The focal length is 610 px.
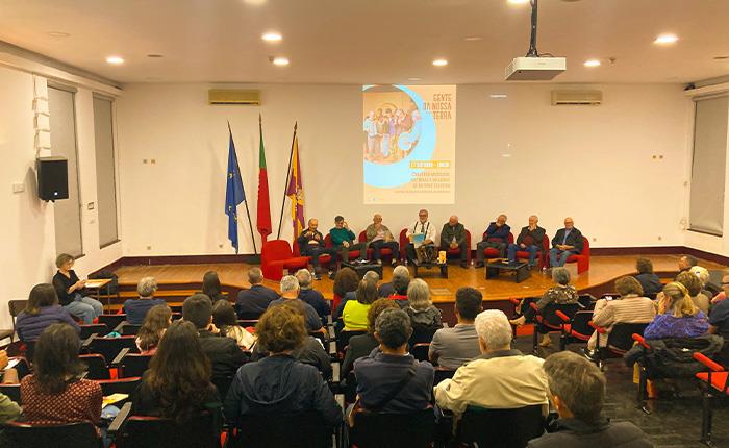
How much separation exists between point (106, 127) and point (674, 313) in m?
9.57

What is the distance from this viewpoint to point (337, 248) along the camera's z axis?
10805mm

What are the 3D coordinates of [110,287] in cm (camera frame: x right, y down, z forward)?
(-376, 94, 907)

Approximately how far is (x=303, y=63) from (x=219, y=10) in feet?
10.8

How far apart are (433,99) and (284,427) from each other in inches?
379

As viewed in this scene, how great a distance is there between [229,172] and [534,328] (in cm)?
648

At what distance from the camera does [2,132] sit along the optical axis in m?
7.21

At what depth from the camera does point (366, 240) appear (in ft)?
37.3

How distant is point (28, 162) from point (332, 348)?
17.6 ft

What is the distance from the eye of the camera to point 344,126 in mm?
11766

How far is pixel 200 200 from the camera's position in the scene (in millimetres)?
11594

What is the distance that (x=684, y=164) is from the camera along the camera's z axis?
12.2 m

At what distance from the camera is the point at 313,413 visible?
2.94 metres

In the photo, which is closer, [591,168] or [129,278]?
[129,278]

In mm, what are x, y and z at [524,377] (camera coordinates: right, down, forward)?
(793, 762, 3031)

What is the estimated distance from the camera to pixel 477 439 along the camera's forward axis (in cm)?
306

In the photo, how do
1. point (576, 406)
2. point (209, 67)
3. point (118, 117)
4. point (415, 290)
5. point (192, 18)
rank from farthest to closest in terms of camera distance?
point (118, 117) > point (209, 67) > point (192, 18) > point (415, 290) > point (576, 406)

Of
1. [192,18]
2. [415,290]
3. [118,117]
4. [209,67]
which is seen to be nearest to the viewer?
[415,290]

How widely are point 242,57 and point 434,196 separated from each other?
4.98 metres

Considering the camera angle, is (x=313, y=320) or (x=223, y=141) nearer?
(x=313, y=320)

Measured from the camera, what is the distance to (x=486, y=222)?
12094 mm

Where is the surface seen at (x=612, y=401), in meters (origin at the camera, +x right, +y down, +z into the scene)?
(2.20, 1.57, 5.40)

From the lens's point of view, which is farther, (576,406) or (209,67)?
(209,67)
